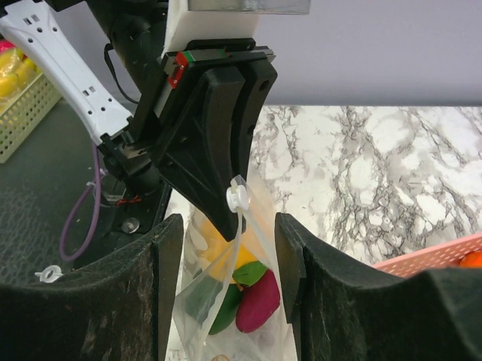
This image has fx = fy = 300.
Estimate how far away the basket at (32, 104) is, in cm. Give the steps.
Real size ≈ 7.3 cm
Edges: (8, 107), (33, 129)
Size in the image = √((33 − 8)² + (129 − 107)²) = 33 px
Distance = focal length × real size ÷ size in the image = 300 × 7.3 ÷ 33 = 66.4 cm
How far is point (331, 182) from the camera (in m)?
0.540
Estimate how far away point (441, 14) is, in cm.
52.9
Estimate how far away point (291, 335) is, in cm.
10.4
